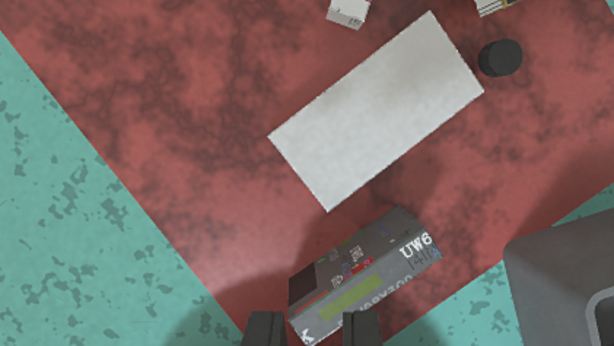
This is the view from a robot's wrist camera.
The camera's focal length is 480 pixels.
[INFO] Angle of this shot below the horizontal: 83 degrees
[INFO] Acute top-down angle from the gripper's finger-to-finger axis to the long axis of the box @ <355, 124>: 37 degrees
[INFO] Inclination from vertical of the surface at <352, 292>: 90 degrees
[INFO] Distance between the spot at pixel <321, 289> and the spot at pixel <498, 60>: 13.3 cm
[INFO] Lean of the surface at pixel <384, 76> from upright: 90 degrees
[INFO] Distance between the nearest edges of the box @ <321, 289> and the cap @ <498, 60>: 7.7 cm
